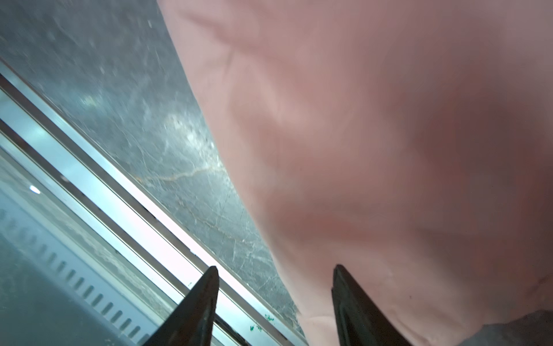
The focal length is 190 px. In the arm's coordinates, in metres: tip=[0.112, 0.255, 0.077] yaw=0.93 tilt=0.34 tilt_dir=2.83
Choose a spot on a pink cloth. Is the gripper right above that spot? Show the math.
Pink cloth: at (377, 108)
Spot straight below the gripper: (279, 221)
Gap right in the picture ≈ 0.070 m
Gap up in the picture ≈ 0.082 m
Picture right, in the arm's axes = (cos(yaw), sin(yaw)) = (cos(0.93), sin(0.93)) = (0.598, 0.802)
Picture up, in the arm's axes = (-sin(yaw), cos(yaw)) = (-0.802, 0.598)
Move = gap right × picture right + gap up × picture up = 0.070 × (0.598, 0.802) + 0.082 × (-0.802, 0.598) = (-0.024, 0.105) m
Target = tip + move = (0.112, 0.255) + (-0.024, 0.105) = (0.088, 0.360) m
Length of the move = √((-0.024)² + 0.105²) = 0.108 m
Lined up (within 0.02 m)? 0.108 ≥ 0.02, so no
